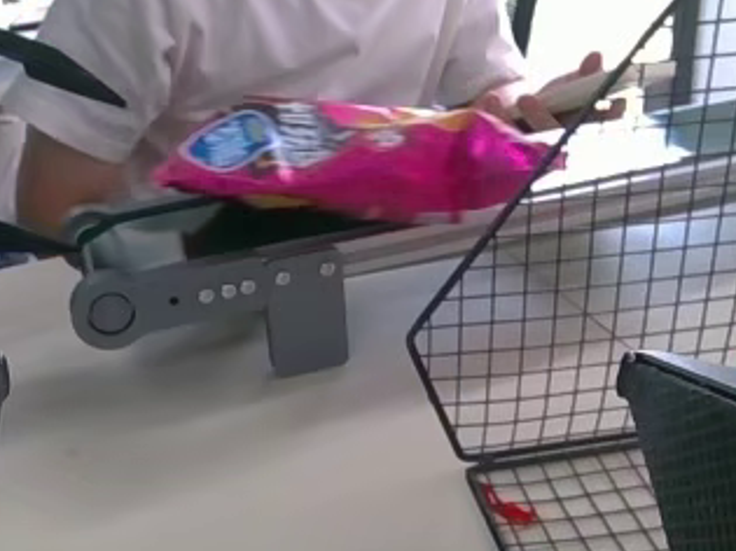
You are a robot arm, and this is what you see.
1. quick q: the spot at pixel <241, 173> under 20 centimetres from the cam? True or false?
false
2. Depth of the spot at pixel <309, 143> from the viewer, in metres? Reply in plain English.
The z-distance from the camera to the spot at pixel <309, 143> is 0.476 metres.
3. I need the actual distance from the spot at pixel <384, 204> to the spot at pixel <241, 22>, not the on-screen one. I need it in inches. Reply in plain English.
The actual distance between the spot at pixel <384, 204> and the spot at pixel <241, 22> is close to 14.9 inches.
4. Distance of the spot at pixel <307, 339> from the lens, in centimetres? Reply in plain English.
The distance between the lens and the spot at pixel <307, 339> is 47.8 centimetres.
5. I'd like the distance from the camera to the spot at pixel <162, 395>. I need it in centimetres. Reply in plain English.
From where the picture was taken, the spot at pixel <162, 395> is about 46.6 centimetres away.
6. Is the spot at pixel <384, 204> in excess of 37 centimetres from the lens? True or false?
true
